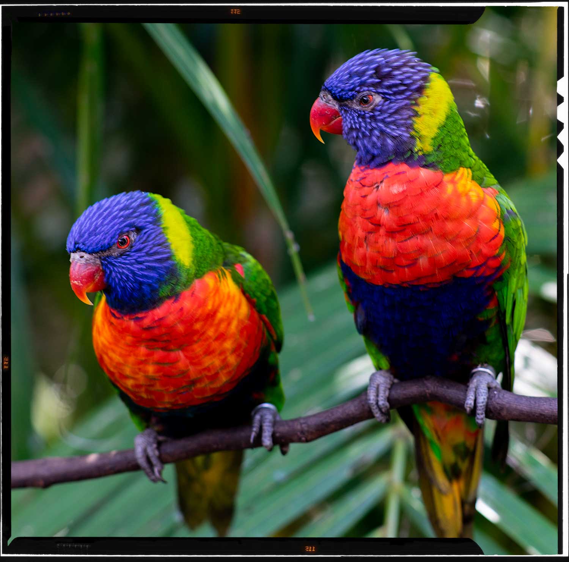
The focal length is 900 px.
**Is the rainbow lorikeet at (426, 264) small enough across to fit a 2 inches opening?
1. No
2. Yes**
1. No

